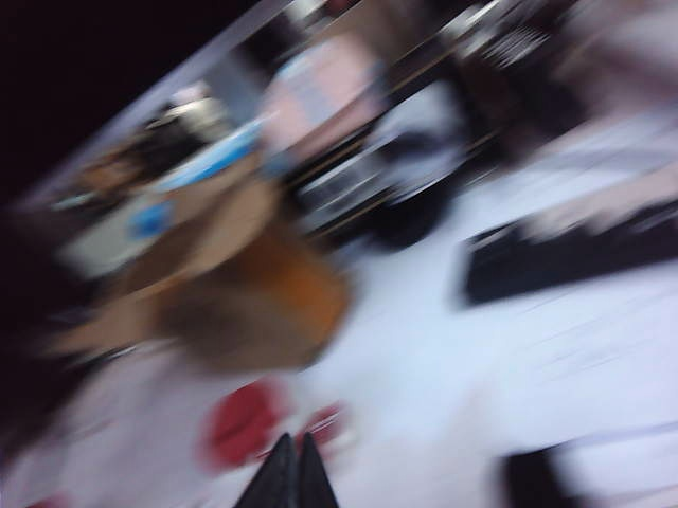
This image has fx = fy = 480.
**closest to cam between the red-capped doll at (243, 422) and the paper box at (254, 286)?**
red-capped doll

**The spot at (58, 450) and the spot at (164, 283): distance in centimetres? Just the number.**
41.4

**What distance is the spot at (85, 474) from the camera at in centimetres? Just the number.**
53.4

